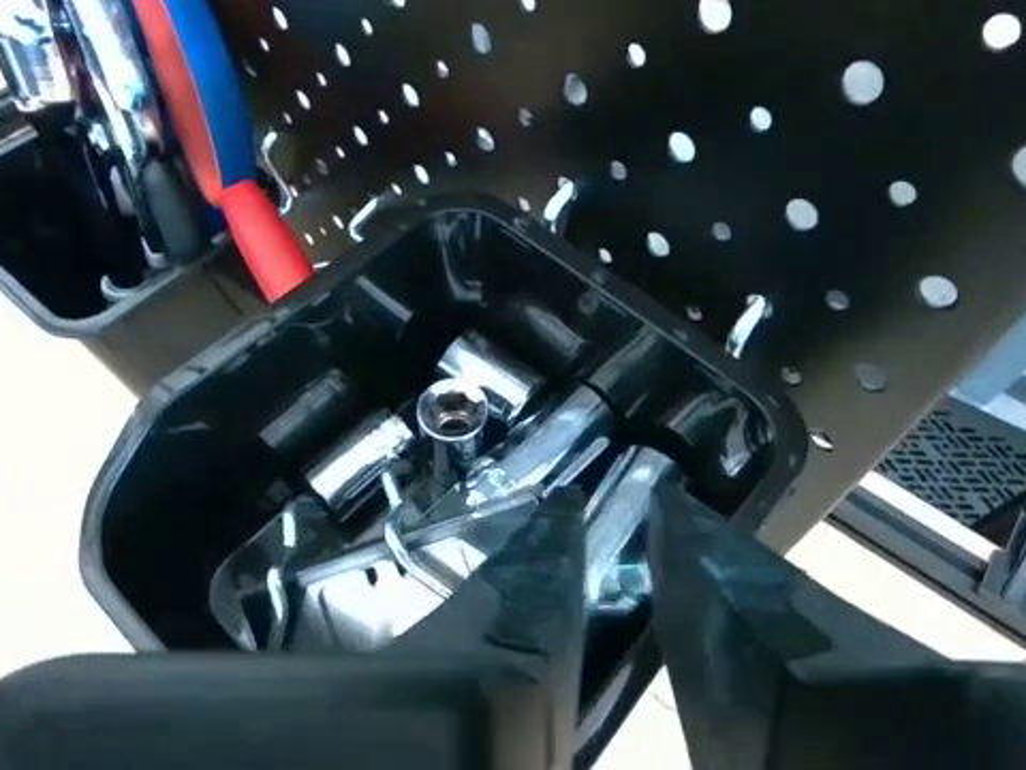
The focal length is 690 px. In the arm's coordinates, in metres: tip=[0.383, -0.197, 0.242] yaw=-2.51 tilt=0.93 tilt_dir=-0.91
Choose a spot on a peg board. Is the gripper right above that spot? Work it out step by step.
Peg board: pixel (858, 159)
Where the gripper would land: (608, 571)
Offset right in the picture ~ 0.037 m
Offset up in the picture ~ 0.044 m
Picture right, in the arm's axes = (cos(yaw), sin(yaw)) = (cos(-2.51), sin(-2.51)) = (-0.807, -0.590)
Picture up, in the arm's axes = (-sin(yaw), cos(yaw)) = (0.590, -0.807)
Move = offset right * picture right + offset up * picture up = 0.037 * (-0.807, -0.590) + 0.044 * (0.590, -0.807) = (-0.004, -0.057) m
New position = tip + move = (0.383, -0.197) + (-0.004, -0.057) = (0.379, -0.254) m
Length of the move = sqrt((-0.004)**2 + (-0.057)**2) = 0.057 m
Lined up (within 0.02 m)? 0.057 >= 0.02, so no
